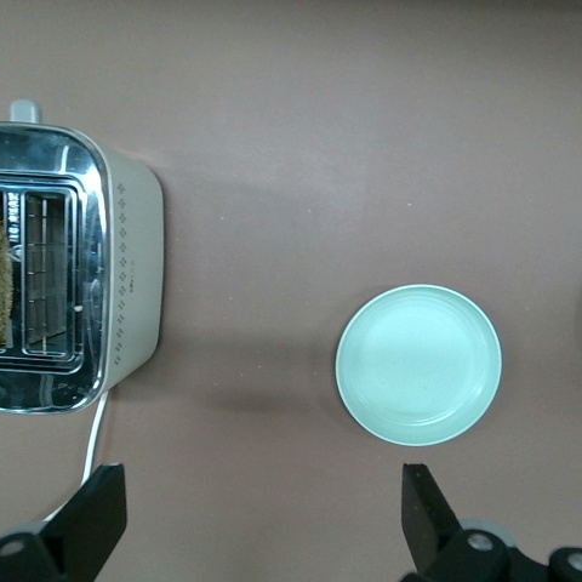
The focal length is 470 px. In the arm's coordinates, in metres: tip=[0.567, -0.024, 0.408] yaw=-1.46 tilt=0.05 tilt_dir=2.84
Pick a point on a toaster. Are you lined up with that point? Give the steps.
Toaster: at (79, 206)
Spot straight below the gripper: (293, 301)
Gap right in the image ≈ -0.172 m
Gap up in the image ≈ 0.109 m
Image right, in the arm's axes = (cos(yaw), sin(yaw)) = (cos(-1.46), sin(-1.46)) = (0.111, -0.994)
Image up, in the arm's axes = (-sin(yaw), cos(yaw)) = (0.994, 0.111)
Move = gap right × image right + gap up × image up = -0.172 × (0.111, -0.994) + 0.109 × (0.994, 0.111) = (0.089, 0.183) m
Goal = tip + move = (0.567, -0.024) + (0.089, 0.183) = (0.656, 0.159) m
Length of the move = √(0.089² + 0.183²) = 0.203 m
Lined up (within 0.02 m)? 0.203 ≥ 0.02, so no
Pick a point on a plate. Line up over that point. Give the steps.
Plate: at (418, 352)
Spot straight below the gripper: (293, 301)
Gap right in the image ≈ 0.153 m
Gap up in the image ≈ -0.064 m
Image right, in the arm's axes = (cos(yaw), sin(yaw)) = (cos(-1.46), sin(-1.46)) = (0.111, -0.994)
Image up, in the arm's axes = (-sin(yaw), cos(yaw)) = (0.994, 0.111)
Move = gap right × image right + gap up × image up = 0.153 × (0.111, -0.994) + (-0.064) × (0.994, 0.111) = (-0.047, -0.159) m
Goal = tip + move = (0.567, -0.024) + (-0.047, -0.159) = (0.520, -0.183) m
Length of the move = √((-0.047)² + (-0.159)²) = 0.166 m
Lined up to begin with (within 0.02 m)? 0.166 ≥ 0.02, so no
